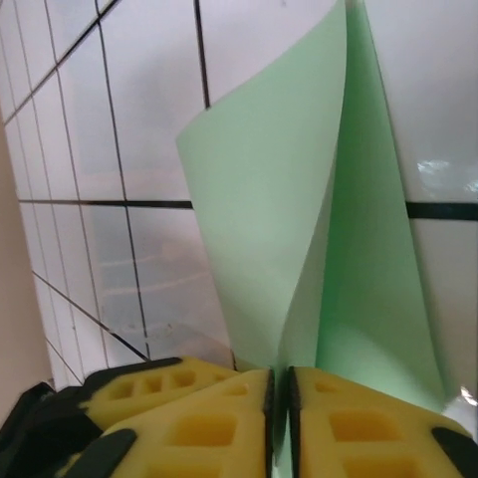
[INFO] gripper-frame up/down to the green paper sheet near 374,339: 2 millimeters up.
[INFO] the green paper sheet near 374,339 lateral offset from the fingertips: 25 millimeters right.
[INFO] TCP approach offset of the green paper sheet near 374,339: 15 millimeters.
